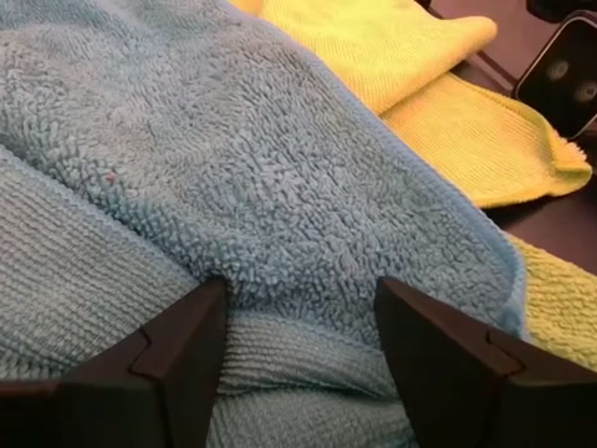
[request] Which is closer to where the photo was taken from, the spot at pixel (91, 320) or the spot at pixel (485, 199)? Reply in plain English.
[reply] The spot at pixel (91, 320) is nearer the lens.
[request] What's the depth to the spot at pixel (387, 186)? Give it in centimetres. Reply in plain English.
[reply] The spot at pixel (387, 186) sits about 13 cm away.
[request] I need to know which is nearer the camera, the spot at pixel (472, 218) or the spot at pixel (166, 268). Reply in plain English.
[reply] Pretty sure it's the spot at pixel (166, 268).
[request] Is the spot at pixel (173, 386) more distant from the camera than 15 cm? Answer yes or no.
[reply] No.
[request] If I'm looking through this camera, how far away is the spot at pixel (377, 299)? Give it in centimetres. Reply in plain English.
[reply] 11 cm or so.
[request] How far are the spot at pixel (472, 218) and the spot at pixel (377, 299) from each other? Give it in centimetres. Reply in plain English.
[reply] Close to 5 cm.
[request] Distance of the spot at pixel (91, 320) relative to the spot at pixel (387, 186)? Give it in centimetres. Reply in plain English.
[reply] I'd say 10 cm.
